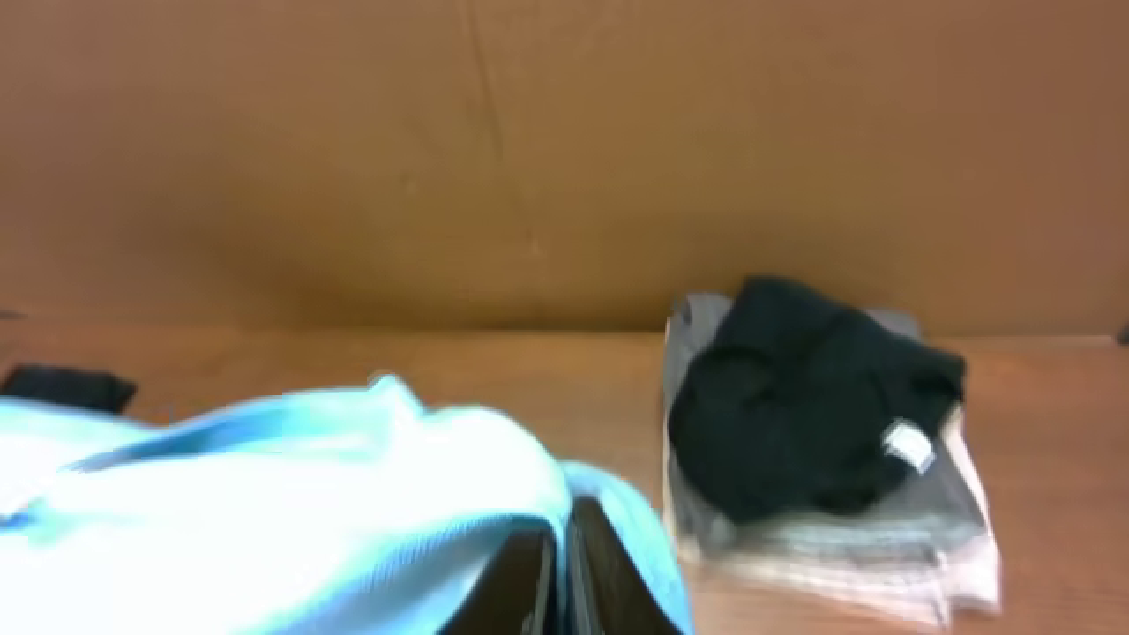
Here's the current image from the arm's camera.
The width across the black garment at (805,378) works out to 8.0 inches.
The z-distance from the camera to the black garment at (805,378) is 20.5 inches.
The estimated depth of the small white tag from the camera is 19.4 inches.
